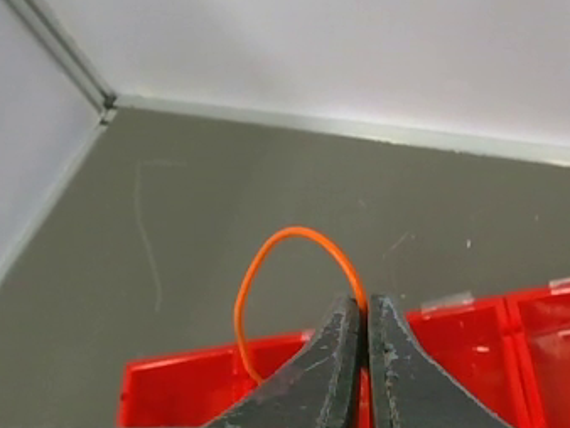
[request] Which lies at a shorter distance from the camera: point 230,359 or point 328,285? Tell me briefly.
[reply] Point 230,359, it seems.
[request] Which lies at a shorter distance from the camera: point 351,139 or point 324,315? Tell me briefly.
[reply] Point 324,315, it seems.
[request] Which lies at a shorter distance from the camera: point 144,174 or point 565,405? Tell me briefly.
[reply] Point 565,405, it seems.
